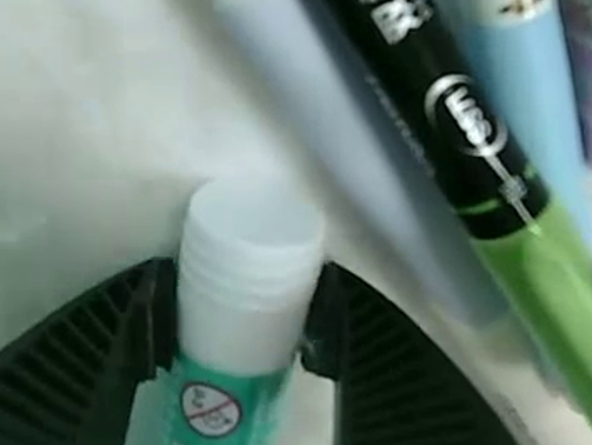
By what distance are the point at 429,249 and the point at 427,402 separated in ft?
0.122

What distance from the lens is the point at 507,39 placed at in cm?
10.6

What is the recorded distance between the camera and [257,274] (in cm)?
11.7

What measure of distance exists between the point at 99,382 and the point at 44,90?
0.151 ft

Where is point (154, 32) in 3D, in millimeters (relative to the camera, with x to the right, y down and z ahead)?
(-22, -29, 112)

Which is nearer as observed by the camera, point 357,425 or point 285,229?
point 357,425

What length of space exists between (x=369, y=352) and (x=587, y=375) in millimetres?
36

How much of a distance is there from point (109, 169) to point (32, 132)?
0.014m

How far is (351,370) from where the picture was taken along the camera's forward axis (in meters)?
0.105

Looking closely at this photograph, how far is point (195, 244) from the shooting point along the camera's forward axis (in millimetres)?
118

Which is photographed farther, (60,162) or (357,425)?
(60,162)

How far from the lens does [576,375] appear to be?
0.122 m

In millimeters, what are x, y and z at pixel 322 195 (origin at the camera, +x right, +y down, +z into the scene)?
(5, -5, 134)

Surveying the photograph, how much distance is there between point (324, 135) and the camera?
0.386 feet

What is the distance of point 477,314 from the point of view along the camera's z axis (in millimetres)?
138

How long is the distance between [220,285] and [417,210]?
35 millimetres

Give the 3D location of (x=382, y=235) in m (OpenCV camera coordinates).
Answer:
(0.015, 0.002, 0.132)

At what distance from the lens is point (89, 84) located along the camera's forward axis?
114 millimetres

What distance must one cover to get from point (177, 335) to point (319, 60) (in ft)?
0.176

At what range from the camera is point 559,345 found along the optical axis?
120mm
